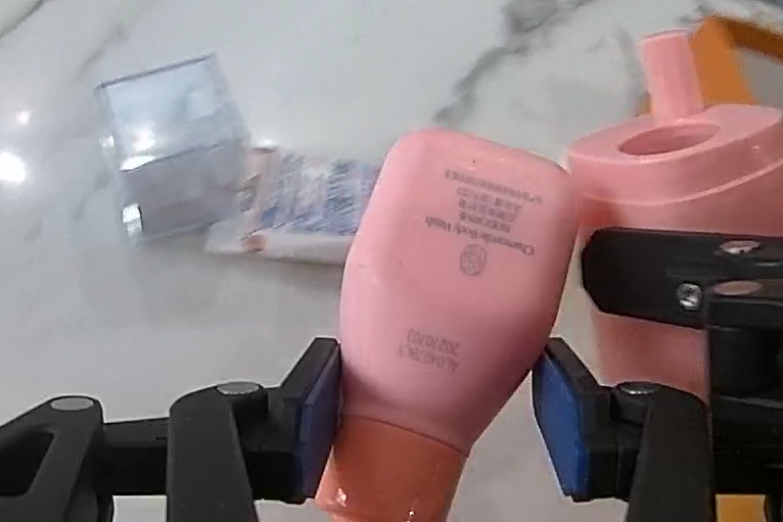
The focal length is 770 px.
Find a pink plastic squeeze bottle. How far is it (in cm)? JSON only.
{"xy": [456, 266], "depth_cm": 14.0}
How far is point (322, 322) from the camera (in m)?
0.289
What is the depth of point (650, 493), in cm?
7.5
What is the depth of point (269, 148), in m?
0.332
